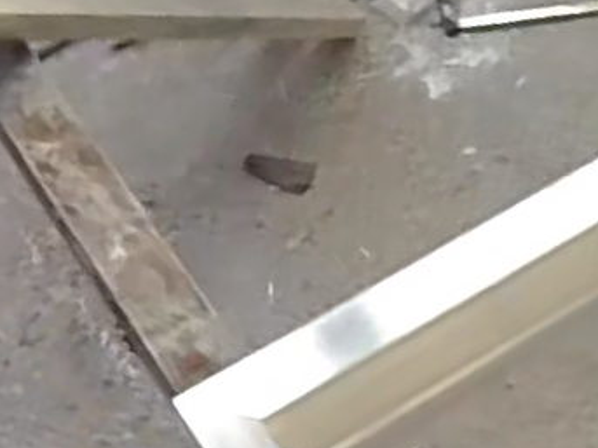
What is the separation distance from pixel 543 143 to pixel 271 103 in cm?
46.2

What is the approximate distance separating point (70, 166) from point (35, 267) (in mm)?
524

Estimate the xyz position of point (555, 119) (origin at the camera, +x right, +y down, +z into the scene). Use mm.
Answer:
(425, -173, 1907)

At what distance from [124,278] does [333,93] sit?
2.854 feet

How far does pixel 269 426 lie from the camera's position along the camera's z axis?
89.9 cm

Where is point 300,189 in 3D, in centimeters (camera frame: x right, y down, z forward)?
(0.3, -5.7, 185.9)

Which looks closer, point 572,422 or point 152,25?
point 572,422

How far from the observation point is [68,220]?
1.232 meters

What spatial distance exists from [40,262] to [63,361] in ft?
0.602

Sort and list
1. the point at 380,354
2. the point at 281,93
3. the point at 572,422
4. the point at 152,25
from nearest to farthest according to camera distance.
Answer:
the point at 380,354, the point at 572,422, the point at 152,25, the point at 281,93

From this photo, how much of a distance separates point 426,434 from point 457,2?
0.896 m

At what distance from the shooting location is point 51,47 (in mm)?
1978

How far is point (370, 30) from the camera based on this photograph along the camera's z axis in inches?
80.96

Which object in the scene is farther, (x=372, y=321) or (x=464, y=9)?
(x=464, y=9)

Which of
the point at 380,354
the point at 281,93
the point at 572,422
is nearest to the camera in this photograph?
the point at 380,354

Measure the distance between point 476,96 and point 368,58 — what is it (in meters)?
0.206

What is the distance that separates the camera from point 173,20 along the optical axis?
6.200ft

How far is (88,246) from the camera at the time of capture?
1.216 metres

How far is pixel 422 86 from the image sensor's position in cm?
198.1

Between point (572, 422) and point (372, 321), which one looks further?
point (572, 422)

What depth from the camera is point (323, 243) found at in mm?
1785

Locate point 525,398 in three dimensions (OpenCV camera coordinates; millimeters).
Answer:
(323, 249, 1618)

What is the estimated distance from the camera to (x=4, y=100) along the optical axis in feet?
4.305
